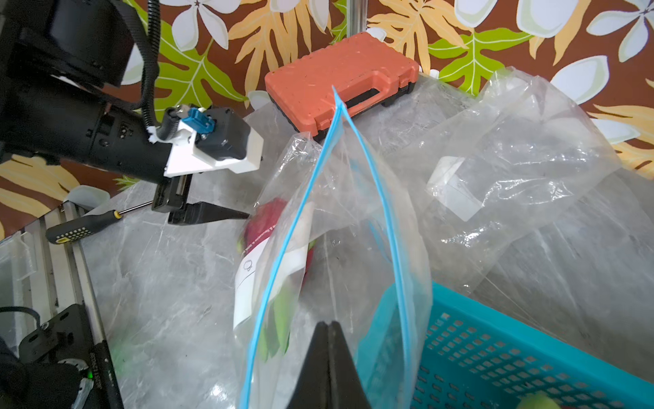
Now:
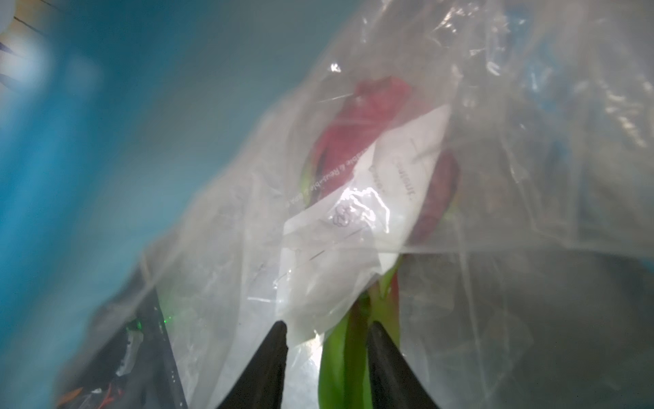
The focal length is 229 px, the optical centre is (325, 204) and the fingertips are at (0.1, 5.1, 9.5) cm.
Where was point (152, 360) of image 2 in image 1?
[98, 403]
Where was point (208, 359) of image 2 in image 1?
[156, 390]
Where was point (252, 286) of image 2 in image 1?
[198, 325]
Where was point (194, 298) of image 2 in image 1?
[146, 344]
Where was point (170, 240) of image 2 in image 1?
[128, 296]
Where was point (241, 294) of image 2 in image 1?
[188, 333]
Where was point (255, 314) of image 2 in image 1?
[200, 345]
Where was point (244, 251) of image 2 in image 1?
[194, 299]
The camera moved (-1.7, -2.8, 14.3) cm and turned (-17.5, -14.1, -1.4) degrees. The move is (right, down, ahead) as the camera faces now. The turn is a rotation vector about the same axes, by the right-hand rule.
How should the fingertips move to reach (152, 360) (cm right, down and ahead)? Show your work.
In image 1: (98, 403)
Lens distortion: small
Without the rotation = (98, 403) rotated by (17.5, 14.1, 1.4) degrees = (211, 280)
Disparity in y = 280 - 360 = -80 px
Pixels from centre = 280 - 204 = 76 px
Depth = (focal length * move down - pixels from centre * move ahead) / disparity = (229 * (-2.8) - 76 * 14.3) / (-80) = (-641.2 - 1086.8) / (-80) = -1728 / (-80) = 21.6 cm
Right of the camera: about -16.4 cm
Down from the camera: about 13.8 cm
Offset = (right, down, depth) - fingertips = (-16.4, 13.8, 21.6) - (0.1, 5.1, 9.5) = (-16.5, 8.7, 12.1) cm
Would closing now pinch that exact spot? no
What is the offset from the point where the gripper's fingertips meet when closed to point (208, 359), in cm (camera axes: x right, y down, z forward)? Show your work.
In image 1: (156, 390)
Lens distortion: small
Without the rotation = (156, 390) rotated by (17.5, 14.1, 1.4) degrees = (246, 278)
Disparity in y = 278 - 359 = -81 px
Pixels from centre = 278 - 204 = 74 px
Depth = (focal length * move down - pixels from centre * move ahead) / disparity = (229 * (-2.8) - 74 * 14.3) / (-81) = (-641.2 - 1058.2) / (-81) = -1699.4 / (-81) = 21.0 cm
Right of the camera: about -10.7 cm
Down from the camera: about 13.3 cm
Offset = (right, down, depth) - fingertips = (-10.7, 13.3, 21.0) - (0.1, 5.1, 9.5) = (-10.8, 8.2, 11.5) cm
Would closing now pinch that exact spot? no
